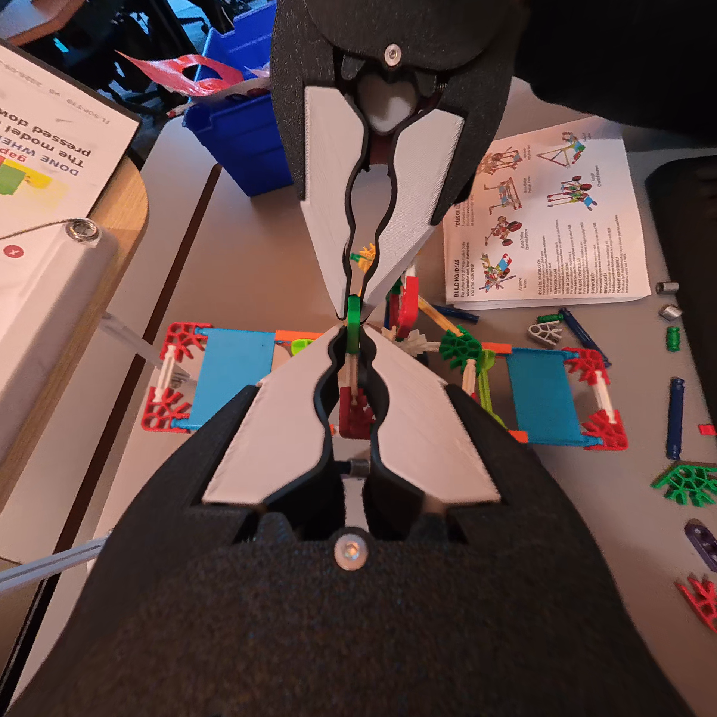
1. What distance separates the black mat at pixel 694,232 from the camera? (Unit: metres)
0.227 m
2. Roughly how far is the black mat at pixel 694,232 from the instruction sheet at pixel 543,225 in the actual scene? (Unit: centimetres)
10.1 cm
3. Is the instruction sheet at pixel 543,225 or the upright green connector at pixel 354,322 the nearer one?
the upright green connector
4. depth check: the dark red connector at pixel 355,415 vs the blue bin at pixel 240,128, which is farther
the blue bin
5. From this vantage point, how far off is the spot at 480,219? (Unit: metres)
0.288 m
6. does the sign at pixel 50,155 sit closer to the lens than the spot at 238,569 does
no
